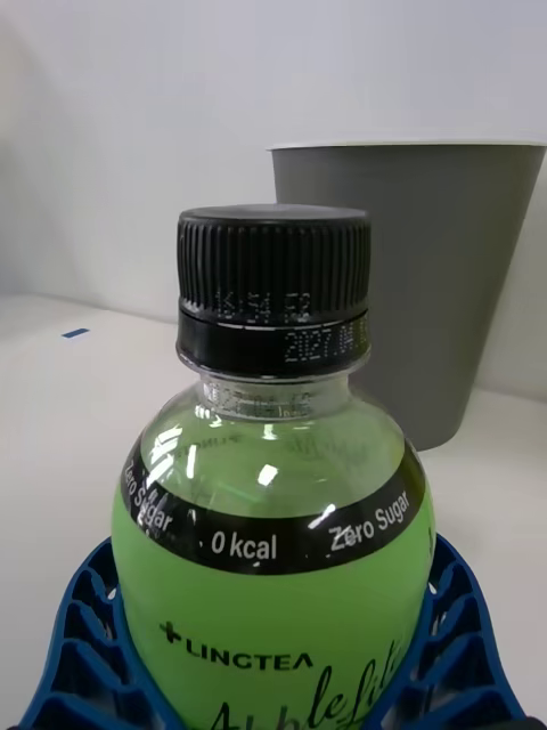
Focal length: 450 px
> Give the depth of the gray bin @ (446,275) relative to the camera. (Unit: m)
0.296 meters
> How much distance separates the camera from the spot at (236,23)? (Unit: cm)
44.2 centimeters
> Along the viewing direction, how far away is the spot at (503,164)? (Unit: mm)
261 millimeters
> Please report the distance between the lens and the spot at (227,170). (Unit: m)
0.513 meters
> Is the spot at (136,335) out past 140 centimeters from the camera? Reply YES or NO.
NO
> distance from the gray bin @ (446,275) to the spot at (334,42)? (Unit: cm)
26.9 centimeters
